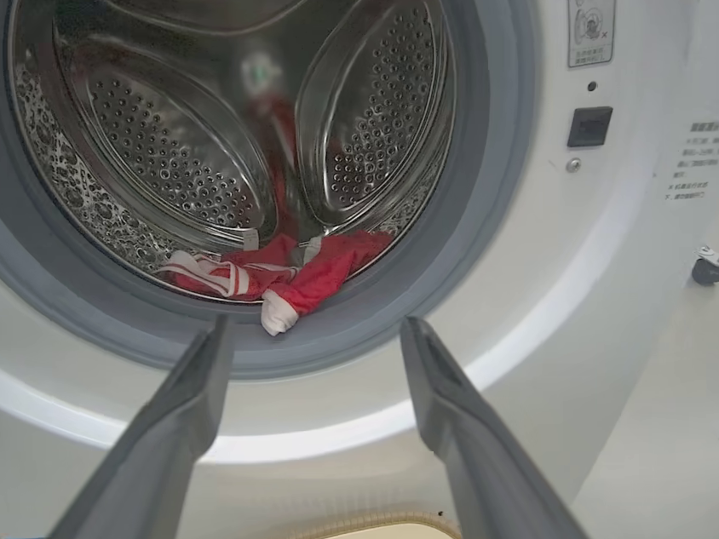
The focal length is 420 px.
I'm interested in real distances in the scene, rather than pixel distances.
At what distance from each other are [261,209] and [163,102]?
0.184m

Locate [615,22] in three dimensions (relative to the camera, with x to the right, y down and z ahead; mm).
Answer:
(128, -123, 220)

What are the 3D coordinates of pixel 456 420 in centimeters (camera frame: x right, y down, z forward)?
(1.7, 2.7, 7.4)

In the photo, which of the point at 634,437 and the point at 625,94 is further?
the point at 634,437

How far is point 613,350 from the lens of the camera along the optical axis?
323 millimetres

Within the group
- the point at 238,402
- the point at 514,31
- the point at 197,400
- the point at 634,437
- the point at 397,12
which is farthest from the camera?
the point at 634,437

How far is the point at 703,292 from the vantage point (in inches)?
36.20

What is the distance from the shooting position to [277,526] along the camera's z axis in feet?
1.246

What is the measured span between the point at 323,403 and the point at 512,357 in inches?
5.82

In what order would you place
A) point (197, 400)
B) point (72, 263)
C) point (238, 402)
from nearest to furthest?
point (197, 400) < point (72, 263) < point (238, 402)

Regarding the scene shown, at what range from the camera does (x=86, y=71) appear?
481mm

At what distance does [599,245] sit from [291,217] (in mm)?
431

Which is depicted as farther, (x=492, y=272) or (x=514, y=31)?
(x=492, y=272)

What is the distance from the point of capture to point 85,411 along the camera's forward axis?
0.963 ft

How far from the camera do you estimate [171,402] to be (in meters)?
0.073

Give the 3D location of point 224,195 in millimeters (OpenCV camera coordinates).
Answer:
(-189, -102, 578)

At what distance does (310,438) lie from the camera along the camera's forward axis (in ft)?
1.105

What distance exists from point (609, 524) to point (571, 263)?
41.0 centimetres

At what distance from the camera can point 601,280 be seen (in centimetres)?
28.2

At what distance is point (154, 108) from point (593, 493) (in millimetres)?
737

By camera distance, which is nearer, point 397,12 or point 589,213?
point 589,213

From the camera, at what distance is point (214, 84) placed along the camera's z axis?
1.667 ft

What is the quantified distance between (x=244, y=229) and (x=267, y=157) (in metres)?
0.110
